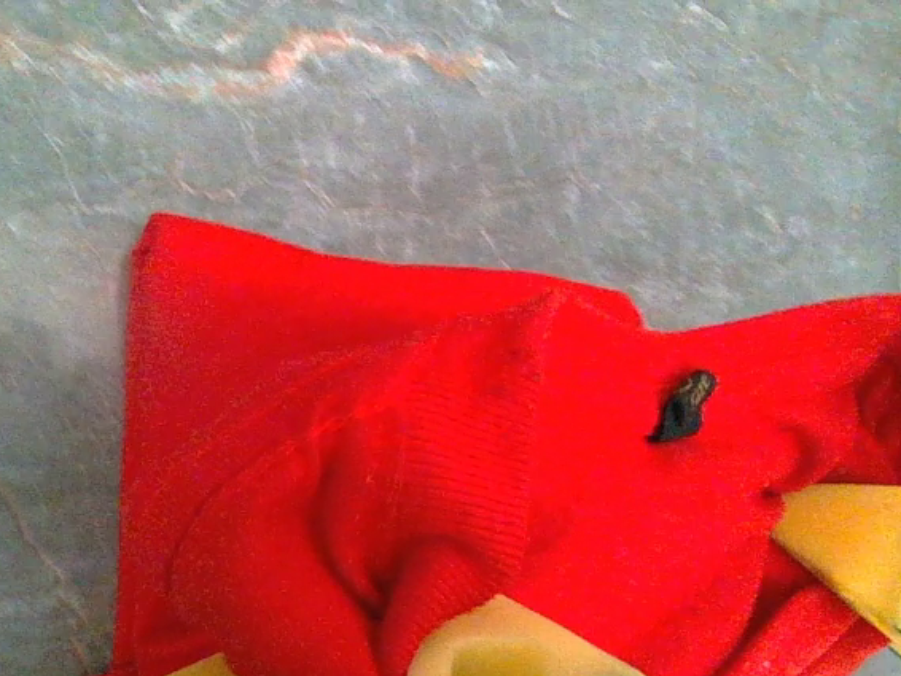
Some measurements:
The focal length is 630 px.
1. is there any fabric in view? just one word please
yes
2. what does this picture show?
a crumpled red piece of clothing on a grey veined surface, with yellow gripper-like parts at the edges.
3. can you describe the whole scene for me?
a bunched-up red garment with some ribbed fabric lies on a grey, marbled-looking surface with pale and orange-ish veins. there's a small dark tag or patch on the red cloth. a few yellow pieces, probably the gripper's fingers, poke in from the bottom and right edges.
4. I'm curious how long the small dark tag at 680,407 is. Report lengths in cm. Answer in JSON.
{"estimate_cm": 1.7}
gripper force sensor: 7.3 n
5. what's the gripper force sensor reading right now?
the gripper force sensor reads 7.3 n.
